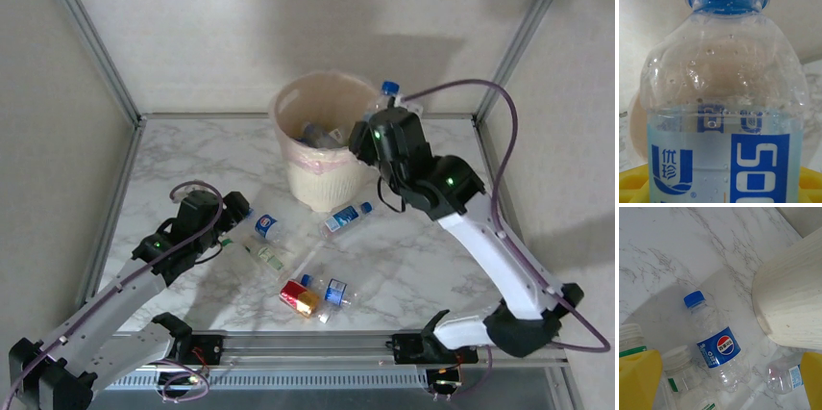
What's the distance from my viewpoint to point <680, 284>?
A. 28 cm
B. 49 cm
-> A
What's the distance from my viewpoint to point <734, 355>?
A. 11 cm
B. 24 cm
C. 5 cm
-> B
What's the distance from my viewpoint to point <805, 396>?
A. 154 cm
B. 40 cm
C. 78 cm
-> B
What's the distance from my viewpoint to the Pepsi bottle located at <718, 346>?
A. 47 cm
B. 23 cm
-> B
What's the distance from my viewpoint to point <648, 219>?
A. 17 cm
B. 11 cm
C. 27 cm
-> C
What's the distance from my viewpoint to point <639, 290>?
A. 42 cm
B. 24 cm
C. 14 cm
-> B
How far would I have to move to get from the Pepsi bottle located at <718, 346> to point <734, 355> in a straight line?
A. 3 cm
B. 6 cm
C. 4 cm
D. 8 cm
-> A
